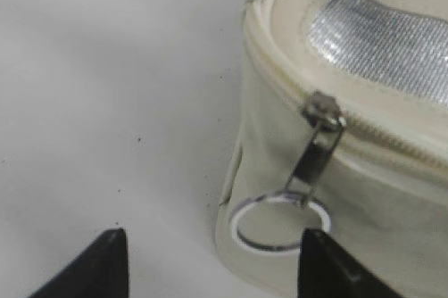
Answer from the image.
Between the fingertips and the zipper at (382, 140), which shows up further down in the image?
the fingertips

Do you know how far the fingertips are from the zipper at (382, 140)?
0.055 metres

